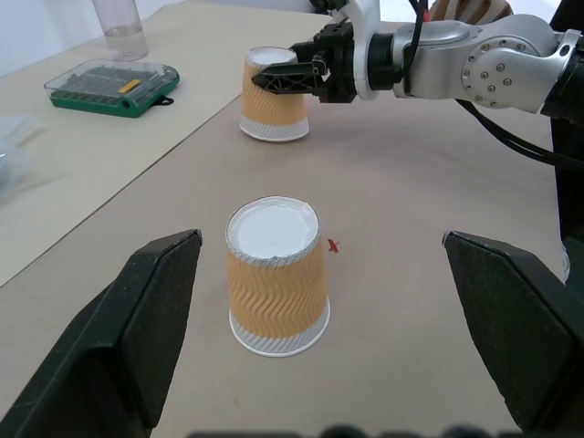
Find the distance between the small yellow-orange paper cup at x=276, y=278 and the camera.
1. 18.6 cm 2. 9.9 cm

1.

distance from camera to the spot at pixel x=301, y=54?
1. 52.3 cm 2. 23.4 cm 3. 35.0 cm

3.

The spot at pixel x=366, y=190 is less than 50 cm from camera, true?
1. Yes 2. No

1.

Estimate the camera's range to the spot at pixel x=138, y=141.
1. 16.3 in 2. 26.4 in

1.

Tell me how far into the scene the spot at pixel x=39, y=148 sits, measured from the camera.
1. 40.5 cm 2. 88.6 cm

1.

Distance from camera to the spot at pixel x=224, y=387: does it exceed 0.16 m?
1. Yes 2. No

1.

